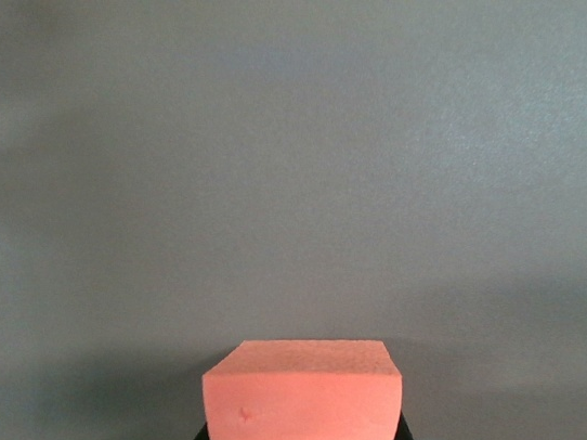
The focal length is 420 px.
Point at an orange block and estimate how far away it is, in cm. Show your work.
Pixel: (302, 412)
Endpoints: (209, 430), (394, 430)
Span in pixels = 394 - 209 = 185 px
Physical span ≈ 5.3 cm
Depth = focal length · physical span / span in pixels = 420 · 5.3 / 185 = 12.0 cm
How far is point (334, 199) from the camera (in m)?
0.20
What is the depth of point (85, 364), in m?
0.21
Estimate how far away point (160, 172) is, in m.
0.20
